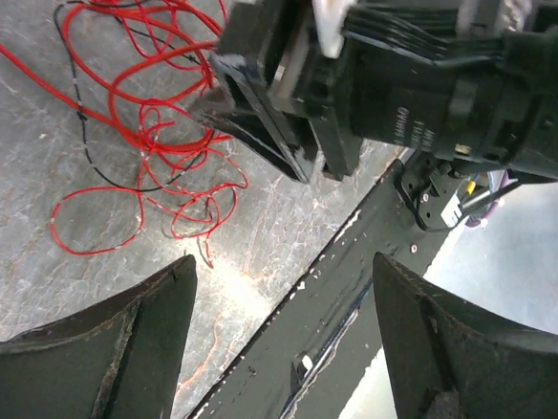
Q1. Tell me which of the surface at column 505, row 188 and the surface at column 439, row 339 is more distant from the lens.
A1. The surface at column 505, row 188

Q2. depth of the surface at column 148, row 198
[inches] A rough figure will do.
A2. About 10 inches

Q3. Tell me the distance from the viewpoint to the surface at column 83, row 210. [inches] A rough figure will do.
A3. About 9 inches

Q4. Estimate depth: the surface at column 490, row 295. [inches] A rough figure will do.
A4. About 18 inches

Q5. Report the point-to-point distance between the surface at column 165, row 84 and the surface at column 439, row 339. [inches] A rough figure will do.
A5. About 10 inches

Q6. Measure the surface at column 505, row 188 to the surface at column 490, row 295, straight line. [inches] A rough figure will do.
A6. About 6 inches

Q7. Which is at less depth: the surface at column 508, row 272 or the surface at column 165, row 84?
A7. The surface at column 165, row 84

